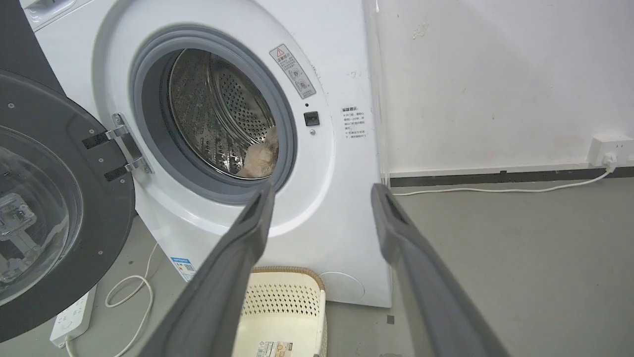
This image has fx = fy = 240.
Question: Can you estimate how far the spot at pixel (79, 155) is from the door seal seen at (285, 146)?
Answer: 387 mm

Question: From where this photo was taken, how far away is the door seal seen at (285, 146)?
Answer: 415 mm

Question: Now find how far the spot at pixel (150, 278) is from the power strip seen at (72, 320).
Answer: 223 mm

